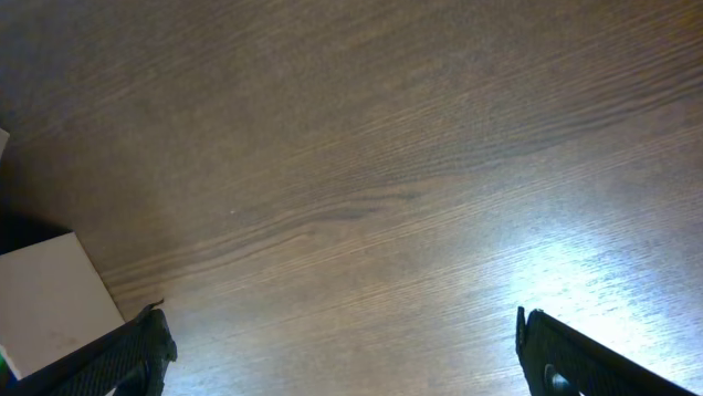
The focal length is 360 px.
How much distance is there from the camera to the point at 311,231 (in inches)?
12.75

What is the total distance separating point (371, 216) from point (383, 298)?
0.255ft

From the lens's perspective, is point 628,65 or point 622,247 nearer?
point 628,65

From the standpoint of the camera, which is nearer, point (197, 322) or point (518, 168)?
point (518, 168)

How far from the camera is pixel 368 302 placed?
0.332 m

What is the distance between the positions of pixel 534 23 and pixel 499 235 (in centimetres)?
16.9

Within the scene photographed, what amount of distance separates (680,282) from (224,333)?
0.408 metres

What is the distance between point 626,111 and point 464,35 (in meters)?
0.138

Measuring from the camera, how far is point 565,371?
7.7 centimetres

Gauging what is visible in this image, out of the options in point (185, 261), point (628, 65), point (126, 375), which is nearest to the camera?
point (126, 375)

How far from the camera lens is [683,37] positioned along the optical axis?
0.867ft

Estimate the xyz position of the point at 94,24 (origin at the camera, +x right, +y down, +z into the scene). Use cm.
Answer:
(-22.6, -15.2, 30.8)

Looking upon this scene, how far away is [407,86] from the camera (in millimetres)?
291

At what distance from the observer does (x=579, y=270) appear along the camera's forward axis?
30.6 cm

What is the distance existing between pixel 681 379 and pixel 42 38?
2.104ft

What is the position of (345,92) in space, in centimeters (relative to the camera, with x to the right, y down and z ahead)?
(-0.5, -8.7, 29.7)

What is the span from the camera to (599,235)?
0.978ft

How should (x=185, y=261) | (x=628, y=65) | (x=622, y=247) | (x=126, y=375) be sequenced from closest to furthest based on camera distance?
(x=126, y=375) → (x=628, y=65) → (x=622, y=247) → (x=185, y=261)

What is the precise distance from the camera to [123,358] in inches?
2.93

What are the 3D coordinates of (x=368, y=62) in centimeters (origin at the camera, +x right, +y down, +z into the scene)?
(1.4, -11.0, 29.1)

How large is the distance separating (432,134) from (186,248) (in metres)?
0.251

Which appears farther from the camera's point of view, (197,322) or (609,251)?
(197,322)

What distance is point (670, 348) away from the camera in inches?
12.24
